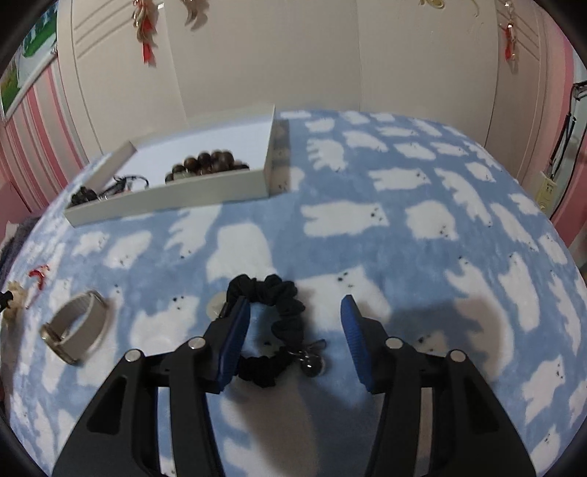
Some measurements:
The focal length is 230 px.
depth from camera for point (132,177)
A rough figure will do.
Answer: About 11 in.
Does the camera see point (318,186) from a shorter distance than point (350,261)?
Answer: No.
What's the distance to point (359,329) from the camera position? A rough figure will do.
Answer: About 3 in.
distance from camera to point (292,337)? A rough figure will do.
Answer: About 4 in.
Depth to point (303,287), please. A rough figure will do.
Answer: About 6 in.
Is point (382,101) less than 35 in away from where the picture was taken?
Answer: Yes.
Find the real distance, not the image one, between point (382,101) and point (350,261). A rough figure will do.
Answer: About 18 in.
